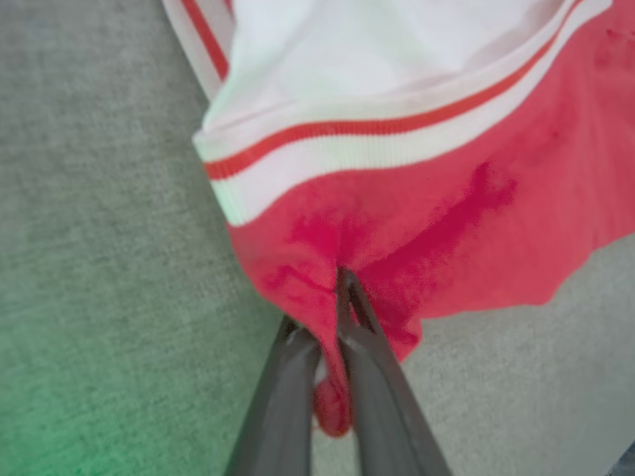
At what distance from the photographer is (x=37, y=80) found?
8.0 cm

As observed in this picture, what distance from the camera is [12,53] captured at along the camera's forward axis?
0.258 ft

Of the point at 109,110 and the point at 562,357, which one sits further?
the point at 562,357

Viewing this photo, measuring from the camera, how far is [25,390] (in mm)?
82

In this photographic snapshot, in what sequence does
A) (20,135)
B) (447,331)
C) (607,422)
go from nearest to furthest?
(20,135), (447,331), (607,422)

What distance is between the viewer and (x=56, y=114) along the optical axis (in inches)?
3.22

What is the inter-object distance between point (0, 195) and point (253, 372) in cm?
7.2

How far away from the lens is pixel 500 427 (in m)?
0.14

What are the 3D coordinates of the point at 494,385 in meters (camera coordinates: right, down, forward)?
(0.068, 0.057, 0.140)

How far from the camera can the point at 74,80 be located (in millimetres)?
83

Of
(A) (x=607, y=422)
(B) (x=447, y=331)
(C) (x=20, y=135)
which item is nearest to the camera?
(C) (x=20, y=135)

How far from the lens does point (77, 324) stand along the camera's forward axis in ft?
0.28

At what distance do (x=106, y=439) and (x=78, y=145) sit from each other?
6.9 centimetres

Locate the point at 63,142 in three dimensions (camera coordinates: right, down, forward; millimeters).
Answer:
(-58, -22, 82)

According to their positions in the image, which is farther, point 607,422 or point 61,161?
point 607,422

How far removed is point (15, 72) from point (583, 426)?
0.805 feet

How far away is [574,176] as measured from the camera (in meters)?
0.14

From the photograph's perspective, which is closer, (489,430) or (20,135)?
(20,135)

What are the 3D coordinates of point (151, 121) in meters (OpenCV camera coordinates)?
(-0.041, -0.028, 0.088)

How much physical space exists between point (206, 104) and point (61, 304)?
5.8cm

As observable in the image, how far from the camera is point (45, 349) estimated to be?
0.272 ft

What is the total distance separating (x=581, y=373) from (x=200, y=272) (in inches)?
6.94

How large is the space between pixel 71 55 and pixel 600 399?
0.809ft
